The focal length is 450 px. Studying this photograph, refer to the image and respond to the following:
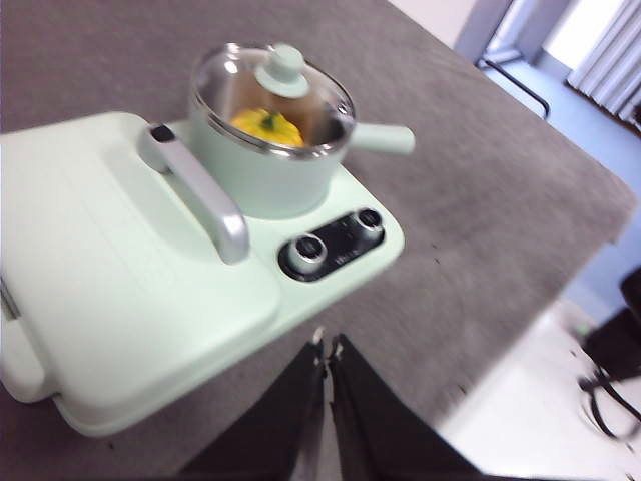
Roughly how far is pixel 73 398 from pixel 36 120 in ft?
1.205

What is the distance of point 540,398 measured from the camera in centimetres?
47.4

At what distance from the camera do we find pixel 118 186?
14.82 inches

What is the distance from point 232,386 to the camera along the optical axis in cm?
38.9

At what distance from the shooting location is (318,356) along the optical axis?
4.29 inches

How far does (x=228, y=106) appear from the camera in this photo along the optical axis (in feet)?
1.410

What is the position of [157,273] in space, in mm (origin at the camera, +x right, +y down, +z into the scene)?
(-126, 24, 336)

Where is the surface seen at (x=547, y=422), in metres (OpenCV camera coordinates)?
(0.219, 0.182, 0.458)

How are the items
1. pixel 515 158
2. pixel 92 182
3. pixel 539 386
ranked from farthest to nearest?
pixel 515 158 > pixel 539 386 > pixel 92 182

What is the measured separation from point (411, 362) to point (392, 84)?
0.537 meters

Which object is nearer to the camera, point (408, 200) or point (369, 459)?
point (369, 459)

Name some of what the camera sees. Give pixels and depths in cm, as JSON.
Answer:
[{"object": "small steamer", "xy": [262, 161], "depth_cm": 39.1}, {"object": "yellow-orange pumpkin", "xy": [267, 126], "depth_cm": 44.8}]

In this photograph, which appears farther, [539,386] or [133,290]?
[539,386]

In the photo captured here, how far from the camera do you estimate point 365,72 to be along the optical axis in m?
0.813

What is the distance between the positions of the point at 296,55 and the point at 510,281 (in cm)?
38.0

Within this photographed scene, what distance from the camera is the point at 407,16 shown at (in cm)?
103.3

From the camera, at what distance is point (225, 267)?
0.356m

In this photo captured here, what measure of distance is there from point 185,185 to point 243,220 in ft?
0.182
